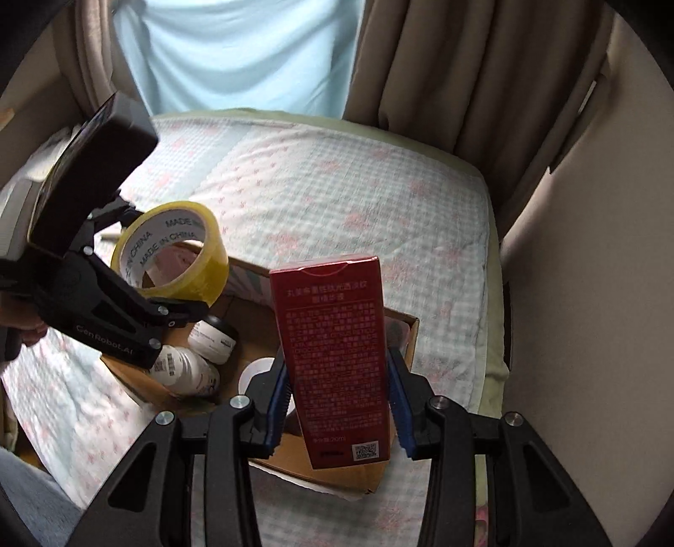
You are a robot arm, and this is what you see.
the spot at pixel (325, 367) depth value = 9.8 centimeters.
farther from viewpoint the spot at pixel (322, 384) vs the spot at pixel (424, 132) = The spot at pixel (424, 132).
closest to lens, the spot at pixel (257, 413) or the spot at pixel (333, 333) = The spot at pixel (257, 413).
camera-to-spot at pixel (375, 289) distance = 9.6 centimeters.
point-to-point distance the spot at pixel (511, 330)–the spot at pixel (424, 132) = 56.9 centimeters.
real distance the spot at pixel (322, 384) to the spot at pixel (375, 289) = 4.3 centimeters.
